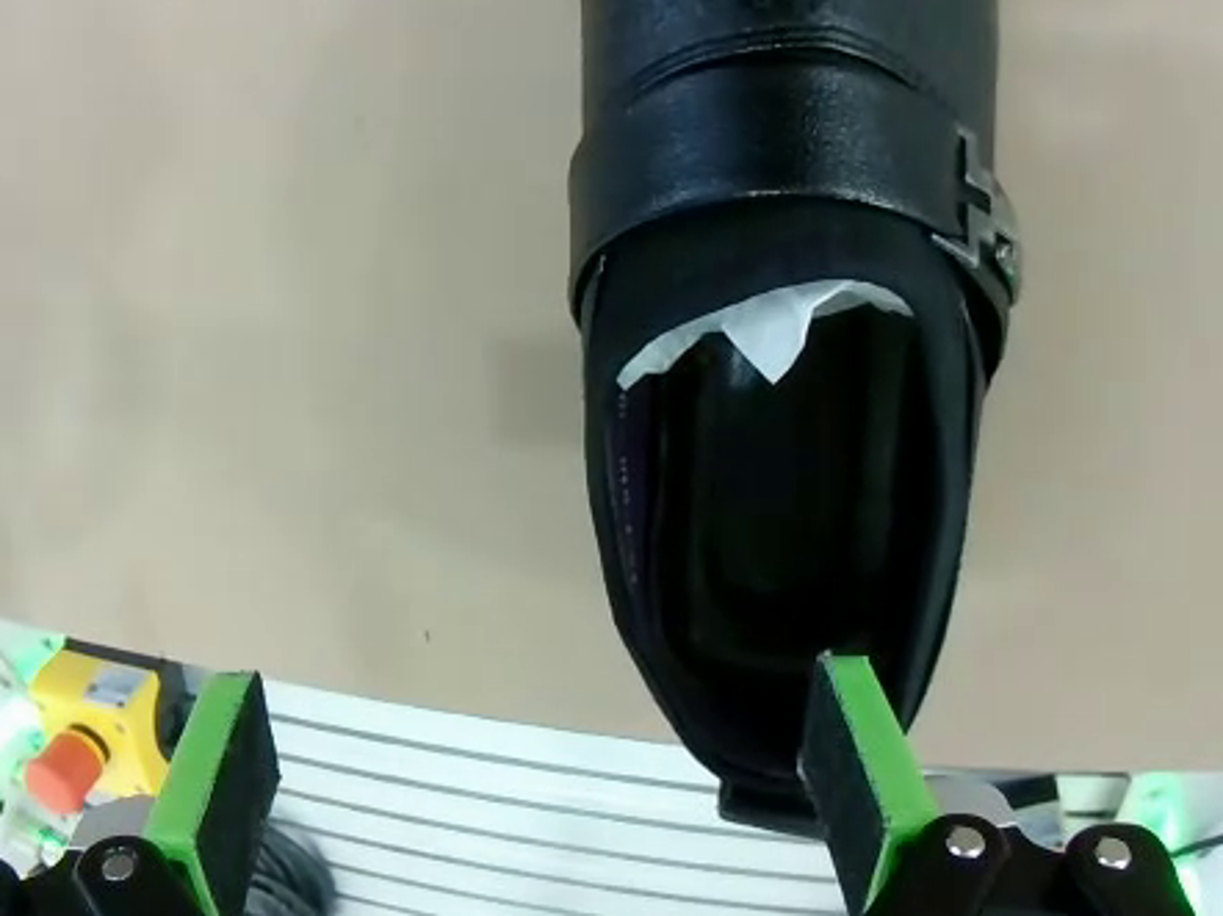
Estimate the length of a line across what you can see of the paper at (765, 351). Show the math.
Physical size ≈ 1.2 cm
Opposite edges: (744, 298), (777, 381)
Size in the image = √((777 − 744)² + (381 − 298)²) = 89 px
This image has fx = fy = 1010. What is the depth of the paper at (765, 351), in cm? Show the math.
Distance from the camera = focal length × physical size / size in the image = 1010 × 1.2 / 89 = 13.6 cm
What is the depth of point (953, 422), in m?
0.15
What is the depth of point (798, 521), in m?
0.16
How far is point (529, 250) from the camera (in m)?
0.24
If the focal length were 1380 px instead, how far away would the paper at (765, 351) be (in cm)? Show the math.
Distance from the camera = focal length × physical size / size in the image = 1380 × 1.2 / 89 = 18.6 cm
